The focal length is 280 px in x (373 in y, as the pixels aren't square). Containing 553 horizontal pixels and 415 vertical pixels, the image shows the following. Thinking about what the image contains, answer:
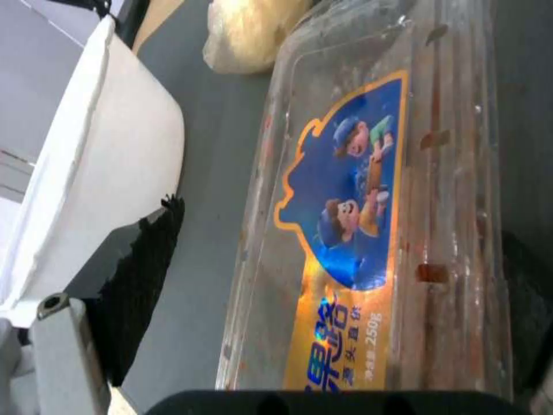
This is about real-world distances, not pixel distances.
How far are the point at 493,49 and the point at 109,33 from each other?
0.280m

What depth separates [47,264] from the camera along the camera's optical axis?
19.6 centimetres

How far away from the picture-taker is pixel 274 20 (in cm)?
19.1

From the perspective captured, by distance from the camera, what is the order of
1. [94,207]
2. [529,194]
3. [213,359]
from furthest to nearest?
[94,207], [213,359], [529,194]

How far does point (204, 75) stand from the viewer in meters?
0.293

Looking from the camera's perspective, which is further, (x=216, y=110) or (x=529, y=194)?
(x=216, y=110)

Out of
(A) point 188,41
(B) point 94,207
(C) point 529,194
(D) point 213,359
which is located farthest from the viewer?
(A) point 188,41

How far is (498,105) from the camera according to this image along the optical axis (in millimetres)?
109

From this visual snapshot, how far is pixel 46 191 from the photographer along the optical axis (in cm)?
33.7

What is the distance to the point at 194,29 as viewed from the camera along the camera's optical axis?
0.358m

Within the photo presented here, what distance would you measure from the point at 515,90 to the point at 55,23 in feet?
4.268

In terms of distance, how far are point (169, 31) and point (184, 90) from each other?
161 mm

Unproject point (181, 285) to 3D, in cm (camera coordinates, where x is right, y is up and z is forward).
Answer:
(-7.3, -4.4, 21.2)

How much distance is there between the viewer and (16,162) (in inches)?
31.17

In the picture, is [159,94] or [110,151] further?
[159,94]

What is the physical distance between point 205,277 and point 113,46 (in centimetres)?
17.9

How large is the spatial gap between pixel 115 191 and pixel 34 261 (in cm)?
6.4

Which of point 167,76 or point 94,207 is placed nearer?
point 94,207

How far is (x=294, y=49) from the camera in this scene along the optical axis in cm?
15.2

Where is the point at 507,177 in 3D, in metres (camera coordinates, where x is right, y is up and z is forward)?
(0.085, 0.008, 0.102)

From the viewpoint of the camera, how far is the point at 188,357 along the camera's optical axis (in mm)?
189

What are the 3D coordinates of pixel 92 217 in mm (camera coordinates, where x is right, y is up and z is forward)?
(-143, -6, 215)

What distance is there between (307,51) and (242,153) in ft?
0.256
